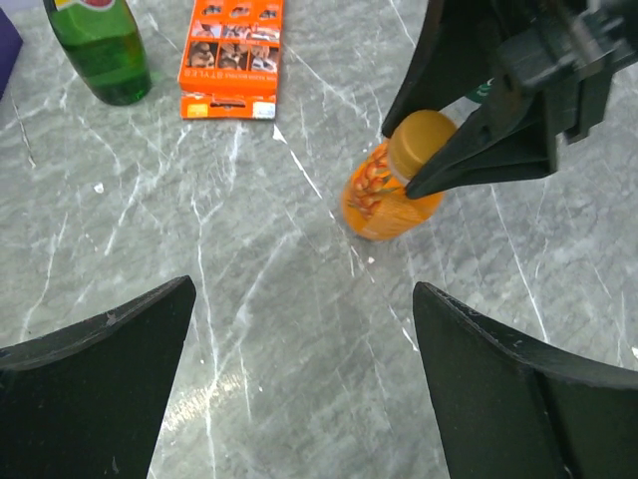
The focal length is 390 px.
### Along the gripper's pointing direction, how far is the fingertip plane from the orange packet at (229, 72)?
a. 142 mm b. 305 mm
b. 305 mm

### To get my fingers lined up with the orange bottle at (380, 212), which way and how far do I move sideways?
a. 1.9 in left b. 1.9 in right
b. 1.9 in right

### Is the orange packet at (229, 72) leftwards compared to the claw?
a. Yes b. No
a. Yes

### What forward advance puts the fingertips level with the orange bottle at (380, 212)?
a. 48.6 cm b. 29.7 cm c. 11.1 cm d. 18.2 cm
c. 11.1 cm

